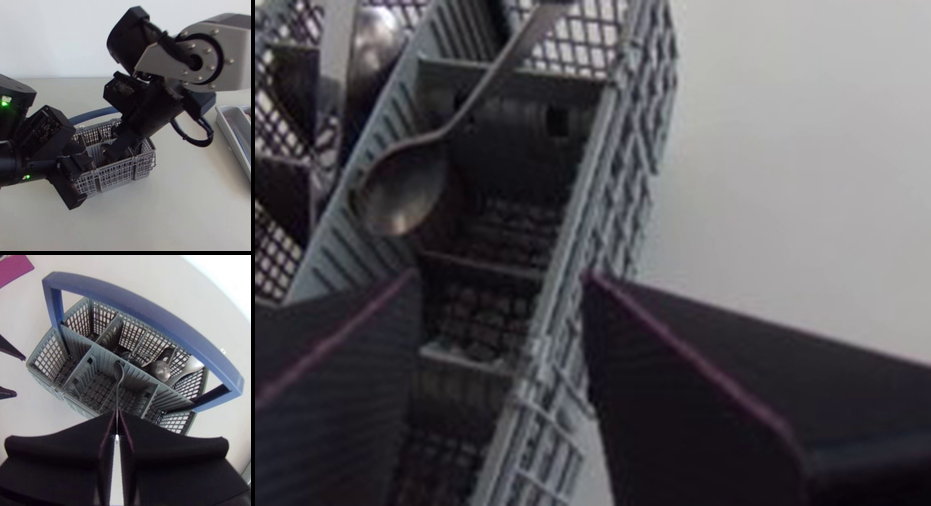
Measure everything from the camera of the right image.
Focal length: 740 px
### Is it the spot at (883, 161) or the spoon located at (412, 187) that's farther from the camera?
The farther one is the spot at (883, 161).

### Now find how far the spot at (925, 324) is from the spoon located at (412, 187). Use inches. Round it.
They're about 9 in apart.

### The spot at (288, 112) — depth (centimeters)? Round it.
The camera is 27 cm from the spot at (288, 112).

